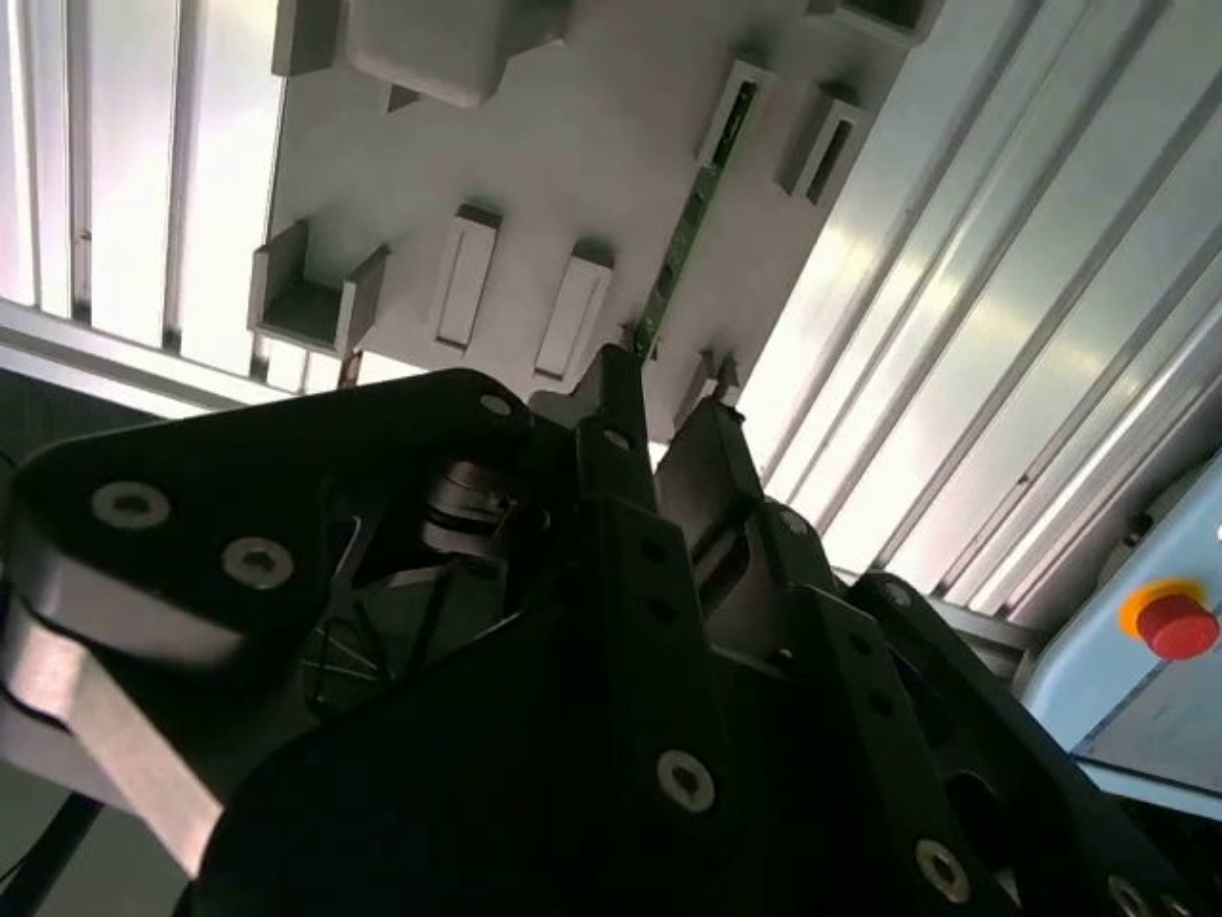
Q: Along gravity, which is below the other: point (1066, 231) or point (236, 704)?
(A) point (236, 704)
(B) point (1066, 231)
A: B
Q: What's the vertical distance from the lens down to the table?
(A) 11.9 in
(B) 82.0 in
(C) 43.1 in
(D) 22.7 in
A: A
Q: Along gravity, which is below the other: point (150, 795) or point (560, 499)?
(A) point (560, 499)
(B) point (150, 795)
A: A
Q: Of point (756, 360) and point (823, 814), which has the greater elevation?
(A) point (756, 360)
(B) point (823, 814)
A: B
